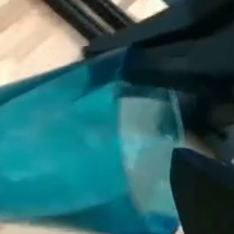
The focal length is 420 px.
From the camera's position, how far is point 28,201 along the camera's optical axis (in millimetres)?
167

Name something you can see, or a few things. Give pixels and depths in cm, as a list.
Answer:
- cup (30, 163): 16.7 cm

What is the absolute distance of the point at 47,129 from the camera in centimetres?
16.8

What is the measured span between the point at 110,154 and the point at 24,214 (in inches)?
1.83

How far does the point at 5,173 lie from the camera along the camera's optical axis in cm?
17.1

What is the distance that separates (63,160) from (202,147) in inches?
16.68

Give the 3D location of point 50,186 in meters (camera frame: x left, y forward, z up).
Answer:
(0.027, 0.163, -0.027)

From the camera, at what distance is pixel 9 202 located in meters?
0.171

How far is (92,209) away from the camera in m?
0.160

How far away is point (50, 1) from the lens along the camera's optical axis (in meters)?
0.554

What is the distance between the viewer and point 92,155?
0.159 m

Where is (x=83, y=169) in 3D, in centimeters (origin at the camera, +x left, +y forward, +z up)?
(1.3, 15.9, -2.0)

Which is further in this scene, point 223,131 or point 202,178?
point 223,131

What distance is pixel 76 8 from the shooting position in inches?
22.08

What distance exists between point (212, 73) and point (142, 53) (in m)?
0.032

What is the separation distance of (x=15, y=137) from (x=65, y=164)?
27 millimetres
